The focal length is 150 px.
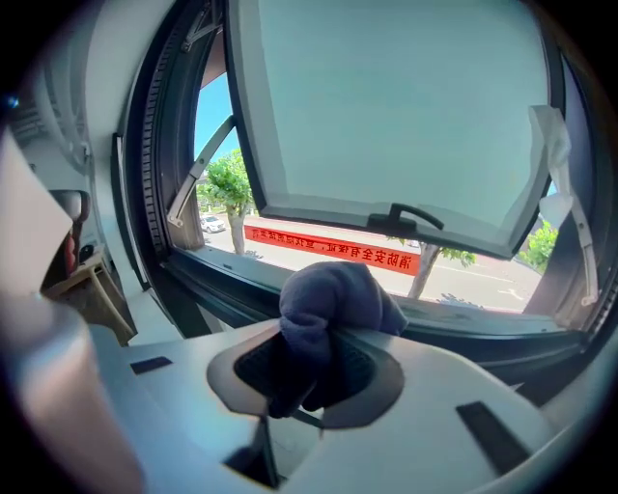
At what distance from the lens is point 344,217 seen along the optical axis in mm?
386

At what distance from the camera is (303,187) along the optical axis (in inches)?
15.36

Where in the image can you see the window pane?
(386, 106)

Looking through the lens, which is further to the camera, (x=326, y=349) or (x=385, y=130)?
(x=385, y=130)

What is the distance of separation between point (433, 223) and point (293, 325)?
0.327m

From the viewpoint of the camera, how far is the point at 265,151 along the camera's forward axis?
1.168ft

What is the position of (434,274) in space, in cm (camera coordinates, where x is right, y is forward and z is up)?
(312.2, 301.8, -68.3)

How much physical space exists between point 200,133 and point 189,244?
26.8cm

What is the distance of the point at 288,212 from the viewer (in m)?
0.442

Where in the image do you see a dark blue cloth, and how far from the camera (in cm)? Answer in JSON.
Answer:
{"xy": [333, 299], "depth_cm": 8.8}

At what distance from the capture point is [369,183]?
0.320 m

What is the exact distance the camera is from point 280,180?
40.1 centimetres

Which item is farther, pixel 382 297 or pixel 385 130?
pixel 385 130

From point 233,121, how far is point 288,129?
0.152 metres

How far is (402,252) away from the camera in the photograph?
3506 mm

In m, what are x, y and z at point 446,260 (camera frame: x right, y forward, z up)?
(3.320, 2.795, -0.327)

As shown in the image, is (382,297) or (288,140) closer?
(382,297)

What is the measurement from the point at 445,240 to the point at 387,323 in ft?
1.146

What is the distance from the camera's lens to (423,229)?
30.5 centimetres
